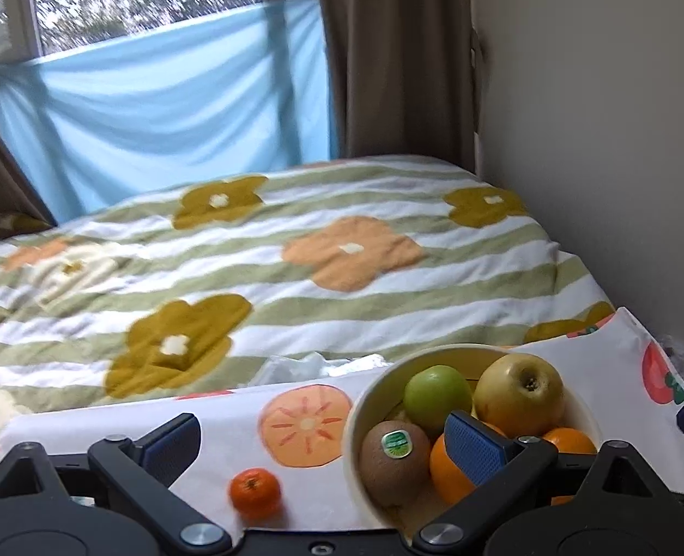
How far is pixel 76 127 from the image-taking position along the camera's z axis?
1.223 meters

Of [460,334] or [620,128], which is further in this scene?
[620,128]

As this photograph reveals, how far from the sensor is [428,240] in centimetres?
89.3

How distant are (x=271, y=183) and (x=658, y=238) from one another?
1012 mm

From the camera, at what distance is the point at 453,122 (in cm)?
138.0

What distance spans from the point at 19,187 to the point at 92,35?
0.650 m

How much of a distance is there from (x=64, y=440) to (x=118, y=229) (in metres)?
0.888

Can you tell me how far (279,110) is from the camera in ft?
4.684

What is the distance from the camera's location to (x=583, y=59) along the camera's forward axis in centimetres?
76.7

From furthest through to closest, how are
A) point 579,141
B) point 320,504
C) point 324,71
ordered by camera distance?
point 324,71
point 579,141
point 320,504

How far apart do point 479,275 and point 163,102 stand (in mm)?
1231

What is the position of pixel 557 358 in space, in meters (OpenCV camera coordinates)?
(0.216, 0.074, 0.360)

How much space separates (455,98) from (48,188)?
5.235ft

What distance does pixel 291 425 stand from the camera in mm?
318

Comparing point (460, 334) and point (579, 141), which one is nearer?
point (460, 334)

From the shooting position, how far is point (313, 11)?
48.86 inches

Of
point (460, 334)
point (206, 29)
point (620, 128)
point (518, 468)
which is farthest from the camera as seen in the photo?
point (206, 29)

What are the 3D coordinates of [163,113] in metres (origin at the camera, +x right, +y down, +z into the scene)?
(-0.641, -0.625, 1.310)

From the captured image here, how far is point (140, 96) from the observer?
124.9cm

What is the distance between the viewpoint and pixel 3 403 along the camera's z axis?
0.564 meters

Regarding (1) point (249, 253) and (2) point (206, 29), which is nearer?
(1) point (249, 253)

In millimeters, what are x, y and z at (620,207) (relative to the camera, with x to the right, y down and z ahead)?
(661, -186, 793)

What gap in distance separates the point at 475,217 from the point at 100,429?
35.00 inches
